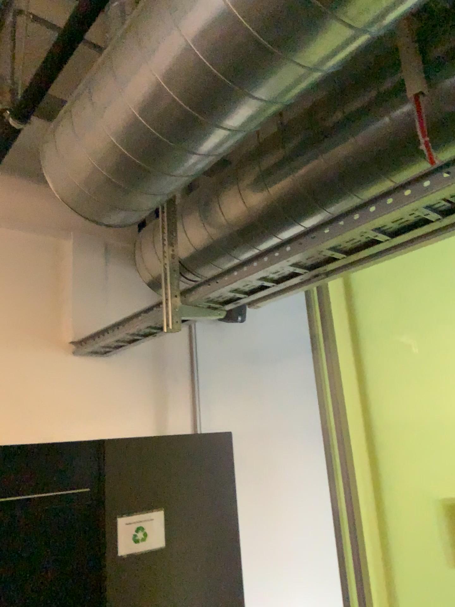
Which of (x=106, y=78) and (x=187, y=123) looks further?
(x=106, y=78)

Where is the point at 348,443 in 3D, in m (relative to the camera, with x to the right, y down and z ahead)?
(0.50, 0.60, 2.08)

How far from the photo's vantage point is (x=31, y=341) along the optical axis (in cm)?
254

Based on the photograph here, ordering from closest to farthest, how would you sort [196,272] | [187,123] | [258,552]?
[187,123] → [196,272] → [258,552]

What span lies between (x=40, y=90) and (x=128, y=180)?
46 cm

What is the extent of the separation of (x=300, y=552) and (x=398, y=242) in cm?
258

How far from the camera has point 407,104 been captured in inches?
52.4

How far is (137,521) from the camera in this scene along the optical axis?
202 centimetres

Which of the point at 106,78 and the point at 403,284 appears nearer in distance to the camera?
the point at 106,78

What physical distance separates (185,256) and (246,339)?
157cm

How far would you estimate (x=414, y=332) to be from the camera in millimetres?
1943

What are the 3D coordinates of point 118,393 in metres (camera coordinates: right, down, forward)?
(-0.59, 0.53, 2.78)

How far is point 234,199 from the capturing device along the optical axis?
1.86 m

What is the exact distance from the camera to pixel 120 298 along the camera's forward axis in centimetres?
287

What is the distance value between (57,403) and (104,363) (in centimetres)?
34

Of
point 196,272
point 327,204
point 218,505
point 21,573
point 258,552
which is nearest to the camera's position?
point 327,204

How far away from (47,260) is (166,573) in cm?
164

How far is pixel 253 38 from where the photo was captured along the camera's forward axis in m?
0.95

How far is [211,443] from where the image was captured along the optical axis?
2.36 meters

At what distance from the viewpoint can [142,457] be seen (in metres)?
2.11

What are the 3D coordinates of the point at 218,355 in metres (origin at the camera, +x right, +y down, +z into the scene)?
(-0.05, 0.38, 3.29)

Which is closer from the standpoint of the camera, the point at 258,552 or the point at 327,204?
the point at 327,204

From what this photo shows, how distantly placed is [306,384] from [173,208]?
211cm
